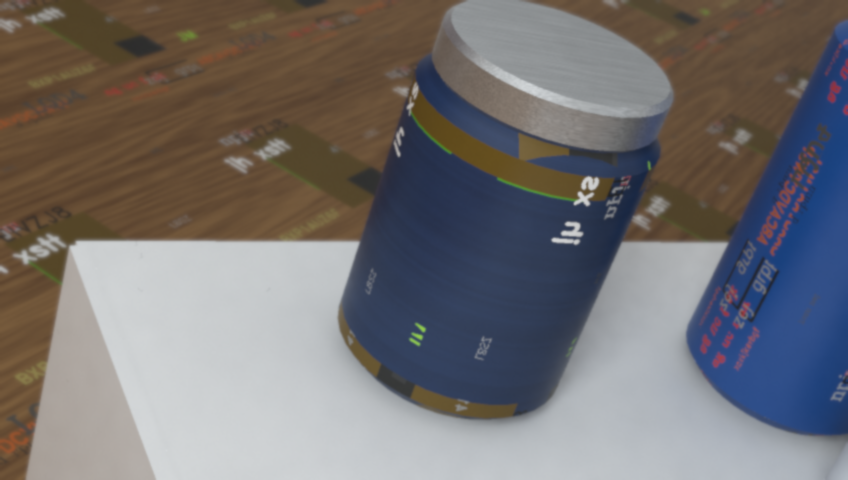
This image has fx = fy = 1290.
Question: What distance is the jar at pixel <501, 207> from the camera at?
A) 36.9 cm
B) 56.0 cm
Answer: A) 36.9 cm

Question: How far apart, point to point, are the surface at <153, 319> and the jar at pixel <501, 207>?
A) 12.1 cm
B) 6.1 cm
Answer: A) 12.1 cm

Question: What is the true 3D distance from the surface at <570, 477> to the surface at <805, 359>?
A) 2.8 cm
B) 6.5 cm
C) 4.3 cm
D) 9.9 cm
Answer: D) 9.9 cm

